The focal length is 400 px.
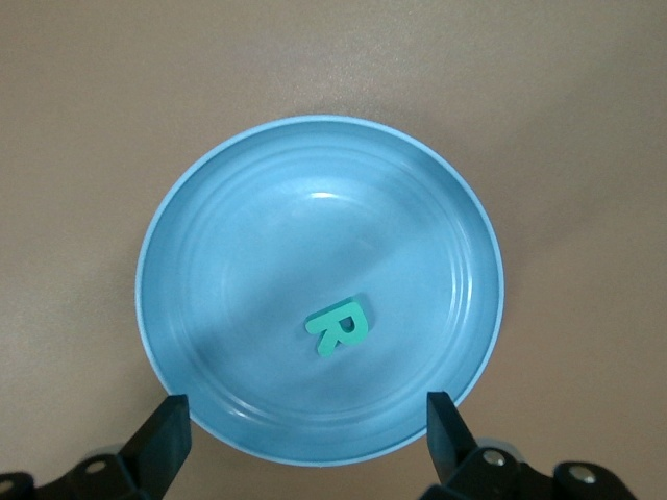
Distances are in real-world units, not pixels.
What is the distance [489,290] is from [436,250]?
3.7cm

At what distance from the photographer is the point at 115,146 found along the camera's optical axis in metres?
0.22

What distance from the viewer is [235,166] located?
0.21 metres

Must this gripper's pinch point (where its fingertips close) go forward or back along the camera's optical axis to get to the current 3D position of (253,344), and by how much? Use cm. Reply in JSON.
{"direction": "forward", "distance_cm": 7.6}

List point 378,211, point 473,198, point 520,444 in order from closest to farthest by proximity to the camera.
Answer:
point 473,198, point 378,211, point 520,444

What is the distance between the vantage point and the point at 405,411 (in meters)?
0.24

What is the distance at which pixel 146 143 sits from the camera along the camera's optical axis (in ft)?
0.72

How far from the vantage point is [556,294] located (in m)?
0.25

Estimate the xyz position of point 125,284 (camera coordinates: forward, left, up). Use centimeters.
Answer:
(23.5, 12.3, -1.9)

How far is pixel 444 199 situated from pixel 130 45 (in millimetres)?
186

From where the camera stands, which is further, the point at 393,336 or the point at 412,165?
the point at 393,336

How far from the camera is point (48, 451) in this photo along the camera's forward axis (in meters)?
0.25

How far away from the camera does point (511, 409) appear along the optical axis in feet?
0.87

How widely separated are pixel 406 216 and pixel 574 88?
0.12m

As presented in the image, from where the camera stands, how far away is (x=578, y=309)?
0.25 m

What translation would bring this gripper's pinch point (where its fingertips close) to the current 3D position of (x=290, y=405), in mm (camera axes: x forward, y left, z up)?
(83, 17, -35)

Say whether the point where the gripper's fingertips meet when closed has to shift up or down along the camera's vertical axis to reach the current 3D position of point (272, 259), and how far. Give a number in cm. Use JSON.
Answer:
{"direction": "up", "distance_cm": 5.5}

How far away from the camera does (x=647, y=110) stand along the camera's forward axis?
230 mm

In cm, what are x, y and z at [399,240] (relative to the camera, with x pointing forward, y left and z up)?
(23.1, -3.7, 0.7)

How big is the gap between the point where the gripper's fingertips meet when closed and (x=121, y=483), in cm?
8.0

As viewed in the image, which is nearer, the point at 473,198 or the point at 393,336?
the point at 473,198

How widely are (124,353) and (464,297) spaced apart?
20.7 cm

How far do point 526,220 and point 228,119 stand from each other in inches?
7.15

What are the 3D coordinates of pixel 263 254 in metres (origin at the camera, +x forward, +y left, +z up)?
(0.231, 0.041, -0.002)

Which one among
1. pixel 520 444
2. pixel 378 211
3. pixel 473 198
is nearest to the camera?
pixel 473 198

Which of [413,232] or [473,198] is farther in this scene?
[413,232]

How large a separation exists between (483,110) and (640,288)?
15.2cm
